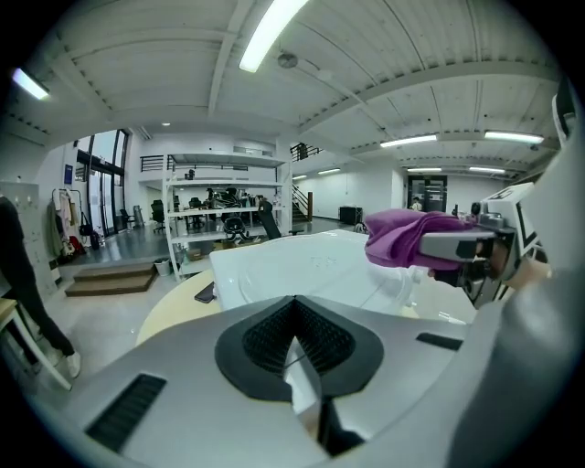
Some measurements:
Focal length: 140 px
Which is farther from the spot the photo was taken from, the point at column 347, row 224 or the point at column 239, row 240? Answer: the point at column 347, row 224
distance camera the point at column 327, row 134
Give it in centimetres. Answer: roughly 310 cm
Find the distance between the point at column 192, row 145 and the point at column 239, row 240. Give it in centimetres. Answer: roughly 629 cm
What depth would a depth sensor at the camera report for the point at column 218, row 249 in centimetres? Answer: roughly 188 cm
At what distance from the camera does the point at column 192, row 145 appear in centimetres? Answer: roughly 494 cm
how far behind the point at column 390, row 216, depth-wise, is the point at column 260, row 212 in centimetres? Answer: roughly 158 cm
